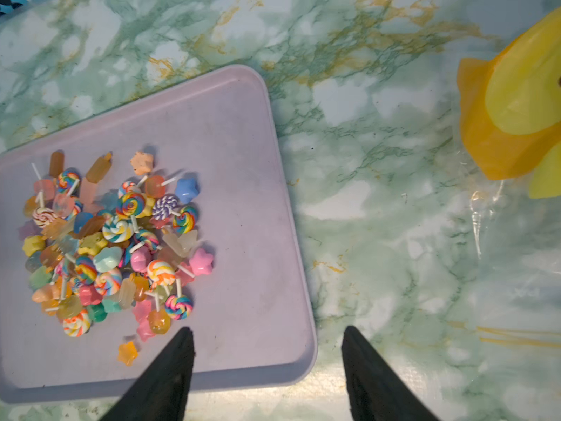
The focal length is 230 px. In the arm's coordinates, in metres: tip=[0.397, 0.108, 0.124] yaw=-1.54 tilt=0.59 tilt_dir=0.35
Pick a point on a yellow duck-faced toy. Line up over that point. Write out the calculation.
Yellow duck-faced toy: pixel (522, 91)
Going straight down, the gripper lands at: (288, 280)
Offset right in the image ≈ 0.147 m
Offset up in the image ≈ 0.121 m
Image right, in the arm's axes = (cos(yaw), sin(yaw)) = (cos(-1.54), sin(-1.54)) = (0.031, -1.000)
Image up, in the arm's axes = (-sin(yaw), cos(yaw)) = (1.000, 0.031)
Move = offset right × image right + offset up × image up = 0.147 × (0.031, -1.000) + 0.121 × (1.000, 0.031) = (0.126, -0.143) m
Goal = tip + move = (0.397, 0.108) + (0.126, -0.143) = (0.523, -0.035) m
Distance to move = √(0.126² + (-0.143)²) = 0.191 m
Lined up already (within 0.02 m)? 0.191 ≥ 0.02, so no
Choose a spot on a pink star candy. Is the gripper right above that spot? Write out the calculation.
Pink star candy: pixel (202, 259)
Going straight down, the gripper lands at: (288, 280)
Offset right in the image ≈ -0.080 m
Offset up in the image ≈ 0.015 m
Image right, in the arm's axes = (cos(yaw), sin(yaw)) = (cos(-1.54), sin(-1.54)) = (0.031, -1.000)
Image up, in the arm's axes = (-sin(yaw), cos(yaw)) = (1.000, 0.031)
Move = offset right × image right + offset up × image up = -0.080 × (0.031, -1.000) + 0.015 × (1.000, 0.031) = (0.013, 0.080) m
Goal = tip + move = (0.397, 0.108) + (0.013, 0.080) = (0.410, 0.188) m
Distance to move = √(0.013² + 0.080²) = 0.081 m
Lined up (within 0.02 m)? 0.081 ≥ 0.02, so no
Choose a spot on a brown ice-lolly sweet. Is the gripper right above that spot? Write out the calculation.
Brown ice-lolly sweet: pixel (57, 155)
Going straight down, the gripper lands at: (288, 280)
Offset right in the image ≈ -0.273 m
Offset up in the image ≈ 0.120 m
Image right, in the arm's axes = (cos(yaw), sin(yaw)) = (cos(-1.54), sin(-1.54)) = (0.031, -1.000)
Image up, in the arm's axes = (-sin(yaw), cos(yaw)) = (1.000, 0.031)
Move = offset right × image right + offset up × image up = -0.273 × (0.031, -1.000) + 0.120 × (1.000, 0.031) = (0.112, 0.277) m
Goal = tip + move = (0.397, 0.108) + (0.112, 0.277) = (0.509, 0.385) m
Distance to move = √(0.112² + 0.277²) = 0.299 m
Lined up (within 0.02 m)? 0.299 ≥ 0.02, so no
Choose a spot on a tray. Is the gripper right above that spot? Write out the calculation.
Tray: pixel (202, 125)
Going straight down, the gripper lands at: (288, 280)
Offset right in the image ≈ -0.086 m
Offset up in the image ≈ 0.139 m
Image right, in the arm's axes = (cos(yaw), sin(yaw)) = (cos(-1.54), sin(-1.54)) = (0.031, -1.000)
Image up, in the arm's axes = (-sin(yaw), cos(yaw)) = (1.000, 0.031)
Move = offset right × image right + offset up × image up = -0.086 × (0.031, -1.000) + 0.139 × (1.000, 0.031) = (0.136, 0.090) m
Goal = tip + move = (0.397, 0.108) + (0.136, 0.090) = (0.533, 0.198) m
Distance to move = √(0.136² + 0.090²) = 0.163 m
Lined up (within 0.02 m)? 0.163 ≥ 0.02, so no
